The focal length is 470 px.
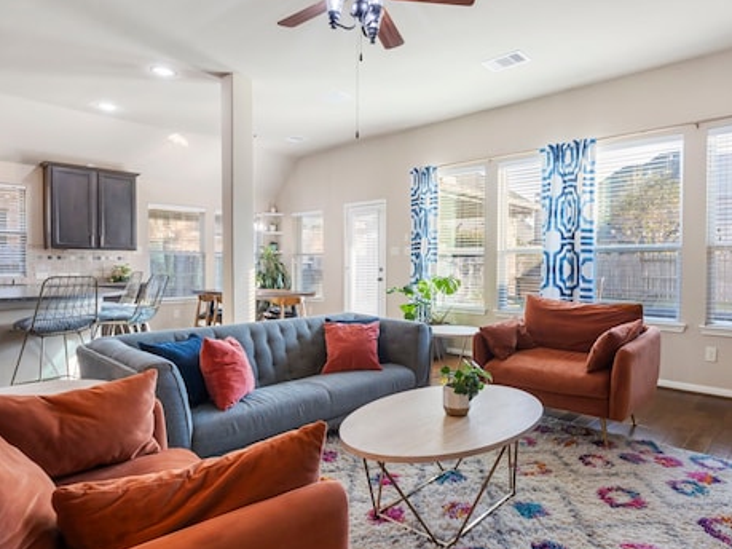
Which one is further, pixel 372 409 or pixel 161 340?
pixel 161 340

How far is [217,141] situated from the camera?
22.6ft

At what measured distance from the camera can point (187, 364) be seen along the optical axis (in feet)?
8.78

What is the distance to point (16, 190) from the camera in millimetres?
6020

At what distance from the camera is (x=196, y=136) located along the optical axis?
672 cm

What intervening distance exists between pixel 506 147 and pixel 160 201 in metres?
4.88

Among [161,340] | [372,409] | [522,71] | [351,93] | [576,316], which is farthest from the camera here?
[351,93]

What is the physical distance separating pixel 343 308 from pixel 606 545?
5426mm

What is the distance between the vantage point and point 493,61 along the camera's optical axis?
394 cm

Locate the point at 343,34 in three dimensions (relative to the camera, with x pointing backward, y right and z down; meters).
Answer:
(-3.60, -0.15, -1.83)

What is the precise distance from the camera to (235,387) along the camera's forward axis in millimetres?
2636

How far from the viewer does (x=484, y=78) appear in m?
4.33

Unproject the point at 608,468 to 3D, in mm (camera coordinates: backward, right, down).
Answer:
(-2446, 1332, 1062)

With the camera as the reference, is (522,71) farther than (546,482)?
Yes

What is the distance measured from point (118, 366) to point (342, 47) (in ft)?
9.31

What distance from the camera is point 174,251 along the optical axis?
7.35 metres

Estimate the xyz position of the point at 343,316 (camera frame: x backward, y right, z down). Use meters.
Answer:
(-3.78, -0.16, 0.34)

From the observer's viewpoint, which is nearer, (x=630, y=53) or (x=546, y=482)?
(x=546, y=482)

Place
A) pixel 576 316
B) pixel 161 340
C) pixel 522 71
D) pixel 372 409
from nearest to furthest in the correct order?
1. pixel 372 409
2. pixel 161 340
3. pixel 576 316
4. pixel 522 71

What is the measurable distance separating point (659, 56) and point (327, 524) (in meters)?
4.35

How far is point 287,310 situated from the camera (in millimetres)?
7262

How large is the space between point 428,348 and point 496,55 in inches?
98.1

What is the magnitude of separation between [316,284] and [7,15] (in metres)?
4.86
